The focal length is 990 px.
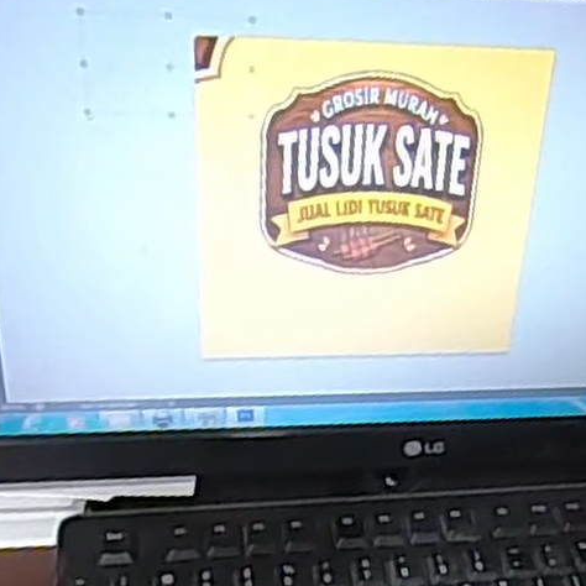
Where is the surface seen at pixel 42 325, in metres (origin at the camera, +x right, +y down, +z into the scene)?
(-0.105, 0.014, 0.435)

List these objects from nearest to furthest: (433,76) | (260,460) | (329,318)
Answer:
(433,76), (329,318), (260,460)

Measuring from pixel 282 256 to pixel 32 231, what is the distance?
100 mm

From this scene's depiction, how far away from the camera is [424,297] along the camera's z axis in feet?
1.433

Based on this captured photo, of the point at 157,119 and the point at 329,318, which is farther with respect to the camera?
the point at 329,318

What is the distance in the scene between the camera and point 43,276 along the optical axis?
423 millimetres

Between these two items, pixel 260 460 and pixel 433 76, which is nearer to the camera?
pixel 433 76

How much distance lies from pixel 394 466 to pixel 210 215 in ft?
0.747

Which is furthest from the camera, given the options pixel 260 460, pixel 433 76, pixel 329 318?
pixel 260 460

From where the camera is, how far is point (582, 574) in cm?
48.0

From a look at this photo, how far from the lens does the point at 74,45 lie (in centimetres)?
37.7

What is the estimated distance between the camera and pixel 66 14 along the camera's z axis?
372 millimetres

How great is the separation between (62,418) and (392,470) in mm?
201

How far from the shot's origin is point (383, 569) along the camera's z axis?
481 mm

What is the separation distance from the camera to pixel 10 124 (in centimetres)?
39.0

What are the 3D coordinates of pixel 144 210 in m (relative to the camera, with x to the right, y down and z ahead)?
(-0.059, -0.033, 0.412)

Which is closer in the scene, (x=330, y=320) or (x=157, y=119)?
(x=157, y=119)

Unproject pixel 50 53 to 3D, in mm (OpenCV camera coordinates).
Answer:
(-88, -87, 378)

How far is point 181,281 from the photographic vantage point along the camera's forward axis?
16.90 inches

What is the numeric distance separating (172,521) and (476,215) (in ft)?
0.711

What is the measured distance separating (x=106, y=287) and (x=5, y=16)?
115mm

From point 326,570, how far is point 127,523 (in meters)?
0.102

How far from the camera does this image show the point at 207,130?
0.396 metres
